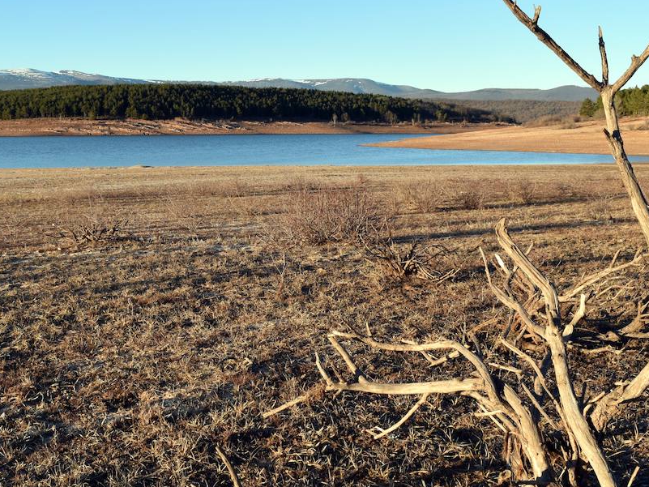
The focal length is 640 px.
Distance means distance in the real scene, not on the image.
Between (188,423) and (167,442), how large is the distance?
0.30 meters

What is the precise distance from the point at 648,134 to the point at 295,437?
64778mm

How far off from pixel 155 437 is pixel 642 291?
641 cm

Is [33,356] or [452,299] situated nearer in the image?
[33,356]

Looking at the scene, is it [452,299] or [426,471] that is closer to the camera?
[426,471]

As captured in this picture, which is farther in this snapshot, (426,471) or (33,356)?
(33,356)

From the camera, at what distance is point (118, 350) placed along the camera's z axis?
596cm

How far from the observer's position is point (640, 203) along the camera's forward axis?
2747 mm

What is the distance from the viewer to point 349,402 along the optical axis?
490 cm

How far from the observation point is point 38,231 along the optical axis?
44.3ft

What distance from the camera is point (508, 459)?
11.3ft

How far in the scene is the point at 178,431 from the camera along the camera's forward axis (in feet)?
14.1

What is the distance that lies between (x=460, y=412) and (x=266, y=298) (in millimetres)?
3563

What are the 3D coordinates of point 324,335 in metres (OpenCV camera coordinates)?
(-0.01, 0.93, 6.47)

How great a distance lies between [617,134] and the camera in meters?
2.72

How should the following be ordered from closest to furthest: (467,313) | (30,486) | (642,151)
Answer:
(30,486)
(467,313)
(642,151)

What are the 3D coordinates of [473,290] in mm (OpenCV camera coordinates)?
(1840, 601, 8251)

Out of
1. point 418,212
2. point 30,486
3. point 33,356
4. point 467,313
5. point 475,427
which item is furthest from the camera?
point 418,212

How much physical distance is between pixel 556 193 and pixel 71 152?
50.3m

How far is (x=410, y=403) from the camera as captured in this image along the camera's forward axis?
16.3 feet

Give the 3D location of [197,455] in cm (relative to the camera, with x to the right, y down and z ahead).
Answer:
(-82, 137, 399)

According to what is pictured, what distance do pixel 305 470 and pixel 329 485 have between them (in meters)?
0.23

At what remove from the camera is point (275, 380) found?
208 inches
